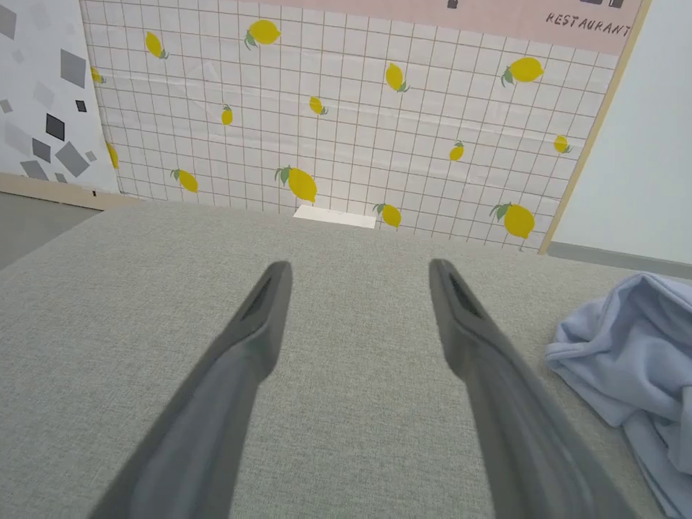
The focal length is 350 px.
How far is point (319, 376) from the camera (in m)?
0.237
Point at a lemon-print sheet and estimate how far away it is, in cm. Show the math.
Position in the image: (408, 123)
Endpoints: (96, 85), (580, 152)
Apparent size = sqrt((580 - 96)^2 + (152 - 85)^2) = 489 px
True size: about 119.4 cm
Distance from the camera = focal length * true size / apparent size = 350 * 119.4 / 489 = 85.5 cm
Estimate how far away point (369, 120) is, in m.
0.830
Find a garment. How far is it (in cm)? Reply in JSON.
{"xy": [680, 355], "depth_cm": 20.1}
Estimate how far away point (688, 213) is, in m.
0.990
